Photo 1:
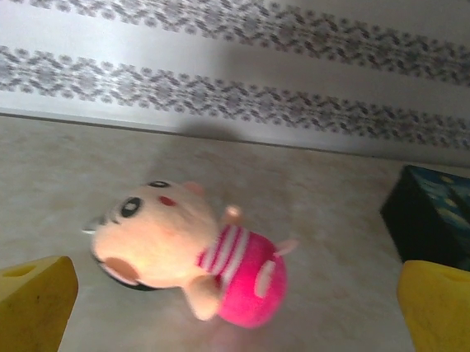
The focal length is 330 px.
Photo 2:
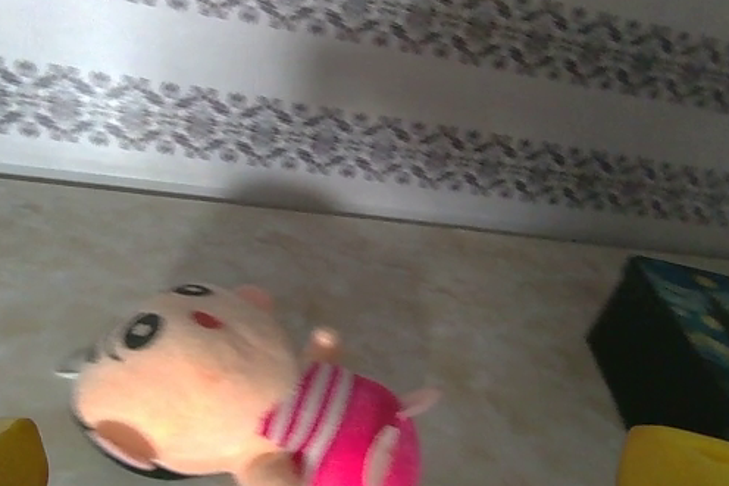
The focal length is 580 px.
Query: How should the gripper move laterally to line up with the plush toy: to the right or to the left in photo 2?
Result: left
